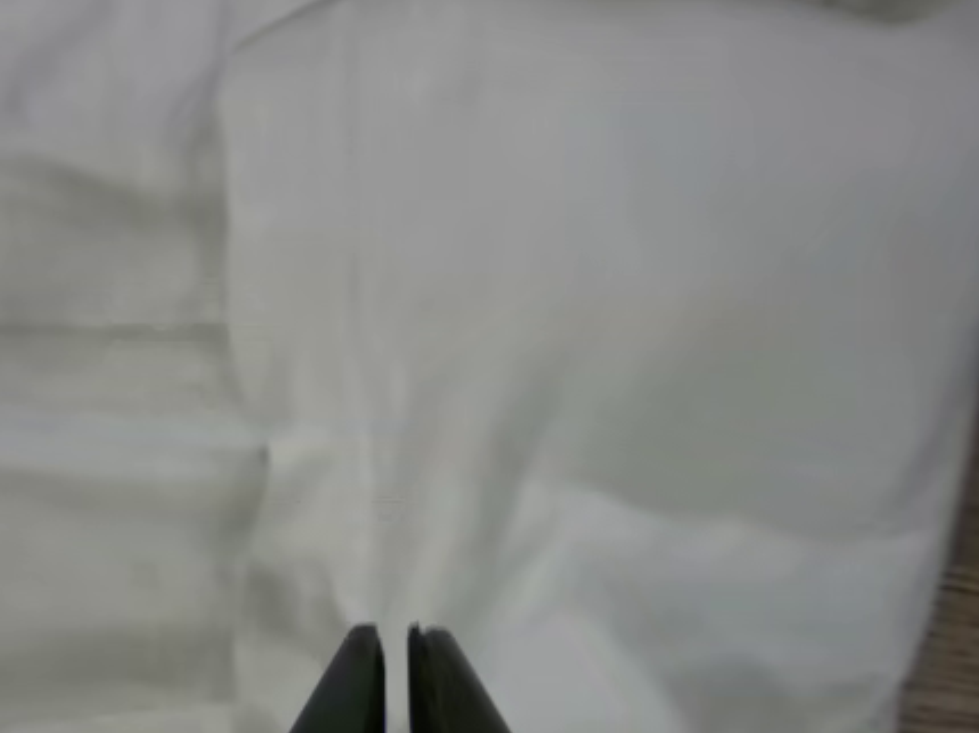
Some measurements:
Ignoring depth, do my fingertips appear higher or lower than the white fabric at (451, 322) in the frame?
lower

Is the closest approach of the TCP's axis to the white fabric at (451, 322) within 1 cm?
no

